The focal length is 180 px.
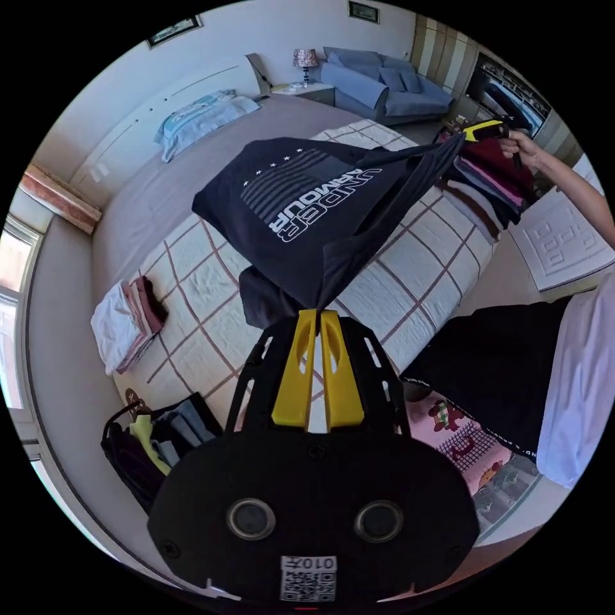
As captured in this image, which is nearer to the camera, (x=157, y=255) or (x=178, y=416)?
(x=178, y=416)

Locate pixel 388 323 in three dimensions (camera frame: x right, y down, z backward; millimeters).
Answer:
(222, 28, -473)

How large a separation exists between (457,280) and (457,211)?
34.2 centimetres

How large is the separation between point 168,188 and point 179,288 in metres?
0.713

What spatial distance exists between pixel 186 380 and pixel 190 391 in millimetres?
41

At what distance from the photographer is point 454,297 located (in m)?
0.478

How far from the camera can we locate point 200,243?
56.8 centimetres

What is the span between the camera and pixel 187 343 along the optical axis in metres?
0.507

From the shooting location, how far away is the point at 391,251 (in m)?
0.507

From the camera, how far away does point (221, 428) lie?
0.432 meters

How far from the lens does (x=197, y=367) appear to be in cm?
49.3

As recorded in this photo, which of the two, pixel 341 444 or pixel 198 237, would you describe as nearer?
pixel 341 444

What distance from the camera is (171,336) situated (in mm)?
515

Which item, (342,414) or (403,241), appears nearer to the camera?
(342,414)

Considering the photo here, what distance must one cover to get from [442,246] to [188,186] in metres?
1.180

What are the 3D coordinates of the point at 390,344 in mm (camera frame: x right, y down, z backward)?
(226, 88, -464)

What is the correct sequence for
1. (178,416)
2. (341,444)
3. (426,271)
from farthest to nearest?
(426,271)
(178,416)
(341,444)

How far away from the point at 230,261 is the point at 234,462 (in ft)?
1.949

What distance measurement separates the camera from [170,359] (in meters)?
0.502

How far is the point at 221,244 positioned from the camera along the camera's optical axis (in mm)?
558

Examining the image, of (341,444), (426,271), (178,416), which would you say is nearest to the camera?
(341,444)

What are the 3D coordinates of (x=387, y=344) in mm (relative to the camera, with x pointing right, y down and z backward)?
(216, 88, -464)

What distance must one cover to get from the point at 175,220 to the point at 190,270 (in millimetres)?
333
